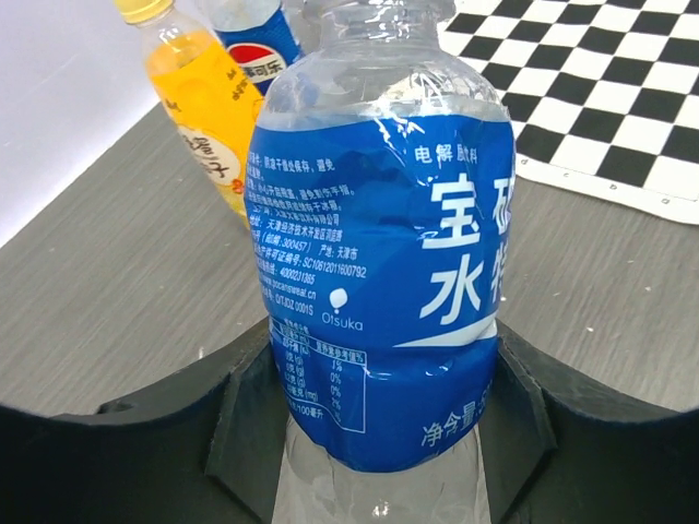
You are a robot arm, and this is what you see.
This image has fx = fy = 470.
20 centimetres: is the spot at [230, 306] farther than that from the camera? Yep.
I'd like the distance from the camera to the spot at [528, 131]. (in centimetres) The spot at [528, 131] is at a depth of 40.6 centimetres.
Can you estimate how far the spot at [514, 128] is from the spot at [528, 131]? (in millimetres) The real-world distance between the spot at [528, 131] and the spot at [514, 128] is approximately 12 millimetres.
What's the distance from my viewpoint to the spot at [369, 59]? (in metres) The spot at [369, 59] appears at a camera distance of 0.089 metres.
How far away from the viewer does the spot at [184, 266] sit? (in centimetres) The camera is separated from the spot at [184, 266] by 45.1 centimetres.
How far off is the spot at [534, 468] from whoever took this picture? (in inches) From the viewpoint of this photo, the spot at [534, 468] is 3.1 inches away.
